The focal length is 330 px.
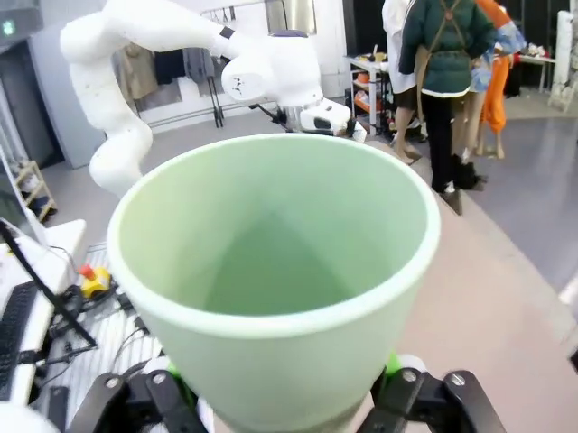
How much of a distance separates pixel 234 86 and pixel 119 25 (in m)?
0.283

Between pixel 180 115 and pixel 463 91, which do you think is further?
pixel 180 115

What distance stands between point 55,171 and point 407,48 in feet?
14.729

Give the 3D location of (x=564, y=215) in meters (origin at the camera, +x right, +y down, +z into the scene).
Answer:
(2.034, -0.104, 1.825)

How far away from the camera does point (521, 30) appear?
11.242 feet

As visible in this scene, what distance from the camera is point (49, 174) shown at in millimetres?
3691

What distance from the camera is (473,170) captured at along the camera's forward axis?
7.210ft

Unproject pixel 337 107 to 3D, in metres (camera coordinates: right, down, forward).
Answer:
(0.083, -0.214, 0.549)

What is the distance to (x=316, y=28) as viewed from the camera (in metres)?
3.429

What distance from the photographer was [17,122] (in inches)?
127.26

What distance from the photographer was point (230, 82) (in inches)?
20.48

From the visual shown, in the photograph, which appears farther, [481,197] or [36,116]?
[36,116]

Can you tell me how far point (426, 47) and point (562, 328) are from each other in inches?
66.45

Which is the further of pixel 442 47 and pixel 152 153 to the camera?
pixel 152 153

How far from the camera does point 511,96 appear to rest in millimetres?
3827

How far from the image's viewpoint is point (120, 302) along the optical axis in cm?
77.7

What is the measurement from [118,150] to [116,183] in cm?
8.0
